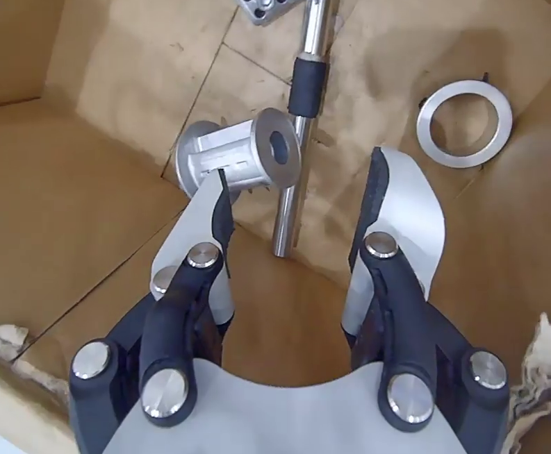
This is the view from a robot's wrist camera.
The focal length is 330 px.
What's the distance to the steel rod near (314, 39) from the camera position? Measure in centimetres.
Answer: 17.2
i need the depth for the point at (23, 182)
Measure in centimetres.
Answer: 19.9
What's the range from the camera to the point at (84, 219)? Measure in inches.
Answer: 8.0
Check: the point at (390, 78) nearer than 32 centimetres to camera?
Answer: Yes.
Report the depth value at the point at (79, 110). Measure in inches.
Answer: 9.9
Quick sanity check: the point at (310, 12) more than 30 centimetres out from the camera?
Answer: No.
